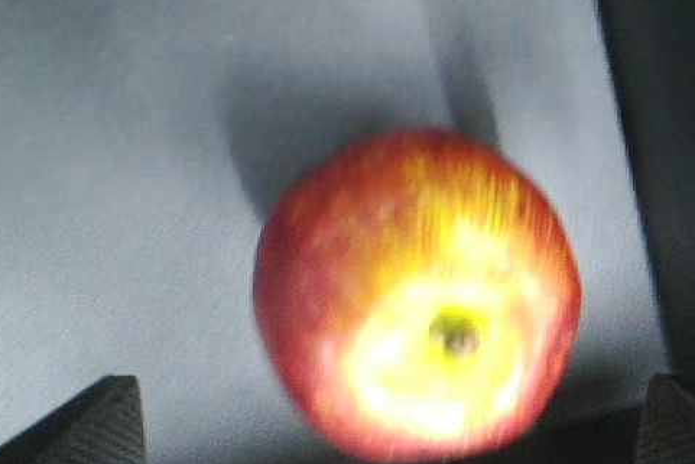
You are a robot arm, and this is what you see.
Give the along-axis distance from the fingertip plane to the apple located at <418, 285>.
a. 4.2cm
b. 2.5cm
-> b.
